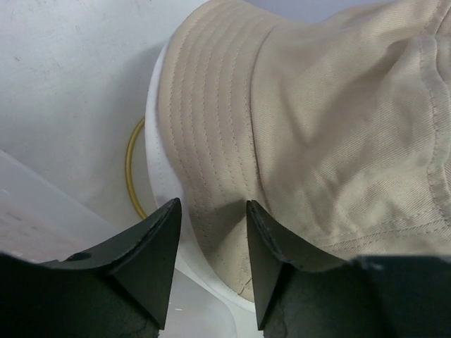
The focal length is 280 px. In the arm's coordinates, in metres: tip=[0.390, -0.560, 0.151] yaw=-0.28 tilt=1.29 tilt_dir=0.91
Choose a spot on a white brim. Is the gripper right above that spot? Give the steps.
White brim: at (158, 141)
Spot straight below the gripper: (214, 204)
Error right in the picture ≈ -0.028 m
Error up in the picture ≈ 0.032 m
Picture right, in the arm's axes = (cos(yaw), sin(yaw)) = (cos(-0.28), sin(-0.28)) = (0.961, -0.276)
Picture up, in the arm's axes = (-sin(yaw), cos(yaw)) = (0.276, 0.961)
Move = error right × picture right + error up × picture up = -0.028 × (0.961, -0.276) + 0.032 × (0.276, 0.961) = (-0.018, 0.038) m
Goal = tip + move = (0.390, -0.560) + (-0.018, 0.038) = (0.372, -0.522) m
Distance to move = √((-0.018)² + 0.038²) = 0.042 m
Lined up (within 0.02 m)? 0.042 ≥ 0.02, so no
